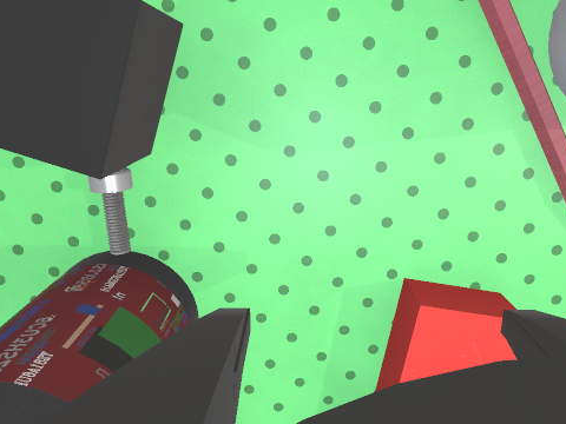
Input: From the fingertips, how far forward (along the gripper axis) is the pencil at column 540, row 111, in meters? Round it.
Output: 0.06 m
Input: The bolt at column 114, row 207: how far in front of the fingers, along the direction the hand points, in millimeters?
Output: 60 mm
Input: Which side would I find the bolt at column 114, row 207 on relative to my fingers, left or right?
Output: Left
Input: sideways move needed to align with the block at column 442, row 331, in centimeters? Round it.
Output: Right: 3 cm
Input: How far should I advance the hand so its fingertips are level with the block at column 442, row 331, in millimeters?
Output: 49 mm
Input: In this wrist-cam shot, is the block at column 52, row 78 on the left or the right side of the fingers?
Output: Left
